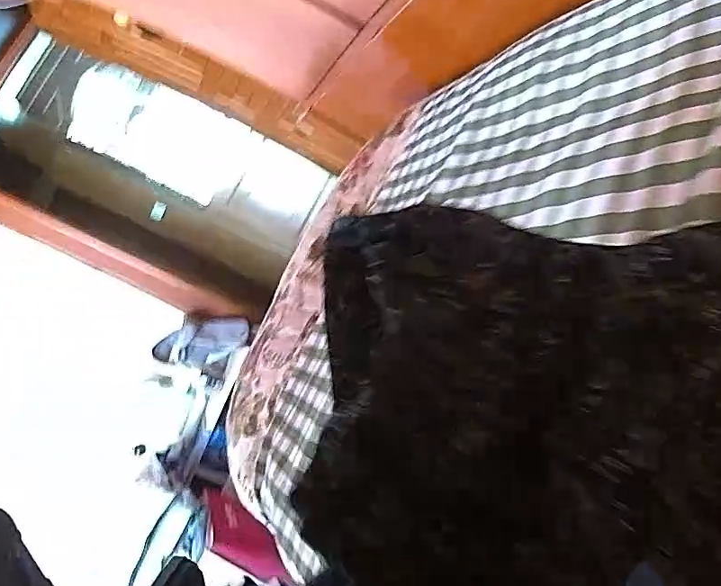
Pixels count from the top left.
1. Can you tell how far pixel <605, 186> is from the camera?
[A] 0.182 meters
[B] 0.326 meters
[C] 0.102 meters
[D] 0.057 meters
B
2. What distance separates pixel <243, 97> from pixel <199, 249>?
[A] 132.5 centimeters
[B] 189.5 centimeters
B
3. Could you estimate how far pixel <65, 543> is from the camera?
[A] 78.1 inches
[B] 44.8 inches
A
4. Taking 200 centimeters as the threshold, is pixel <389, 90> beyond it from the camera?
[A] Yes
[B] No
B
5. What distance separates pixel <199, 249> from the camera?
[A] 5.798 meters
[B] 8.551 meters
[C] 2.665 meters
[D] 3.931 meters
D
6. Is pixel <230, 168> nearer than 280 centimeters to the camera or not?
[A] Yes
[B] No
B
